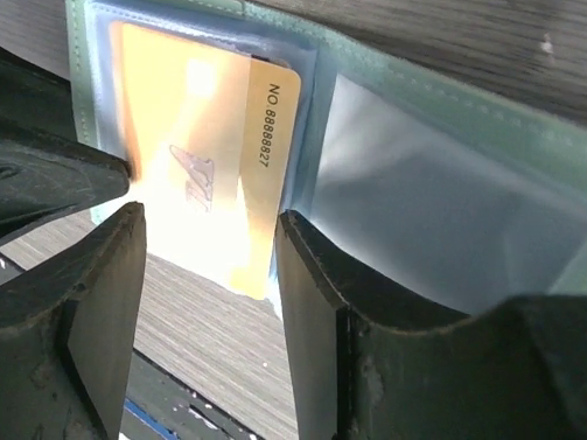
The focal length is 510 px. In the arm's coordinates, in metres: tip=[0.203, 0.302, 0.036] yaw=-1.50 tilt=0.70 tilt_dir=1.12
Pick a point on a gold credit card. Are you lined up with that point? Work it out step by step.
Gold credit card: pixel (208, 100)
Going straight down, the gripper lands at: (225, 205)
Gap right in the picture ≈ -0.005 m
Gap up in the picture ≈ 0.033 m
Picture right, in the arm's axes = (cos(yaw), sin(yaw)) = (cos(-1.50), sin(-1.50)) = (0.071, -0.997)
Picture up, in the arm's axes = (-sin(yaw), cos(yaw)) = (0.997, 0.071)
Move = gap right × picture right + gap up × picture up = -0.005 × (0.071, -0.997) + 0.033 × (0.997, 0.071) = (0.033, 0.007) m
New position = tip + move = (0.203, 0.302) + (0.033, 0.007) = (0.236, 0.309) m
Distance to move = √(0.033² + 0.007²) = 0.034 m
Lined up (within 0.02 m)? 0.034 ≥ 0.02, so no
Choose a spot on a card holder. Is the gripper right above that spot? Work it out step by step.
Card holder: pixel (487, 201)
Going straight down, the gripper lands at: (225, 205)
Gap right in the picture ≈ 0.067 m
Gap up in the picture ≈ 0.025 m
Picture right, in the arm's axes = (cos(yaw), sin(yaw)) = (cos(-1.50), sin(-1.50)) = (0.071, -0.997)
Picture up, in the arm's axes = (-sin(yaw), cos(yaw)) = (0.997, 0.071)
Move = gap right × picture right + gap up × picture up = 0.067 × (0.071, -0.997) + 0.025 × (0.997, 0.071) = (0.030, -0.065) m
New position = tip + move = (0.203, 0.302) + (0.030, -0.065) = (0.233, 0.237) m
Distance to move = √(0.030² + (-0.065)²) = 0.072 m
Lined up (within 0.02 m)? 0.072 ≥ 0.02, so no
